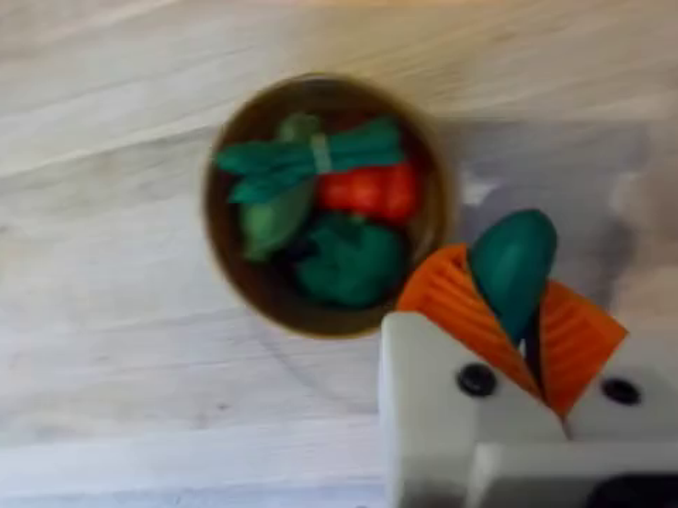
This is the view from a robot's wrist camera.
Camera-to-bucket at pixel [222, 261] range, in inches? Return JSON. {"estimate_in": 11.3}
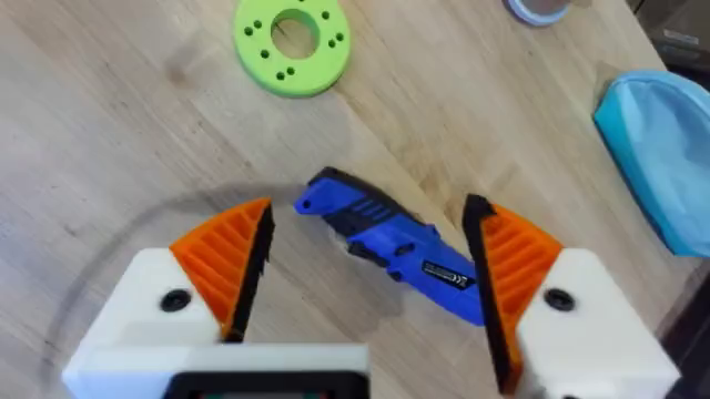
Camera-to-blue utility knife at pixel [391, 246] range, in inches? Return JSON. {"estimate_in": 11.3}
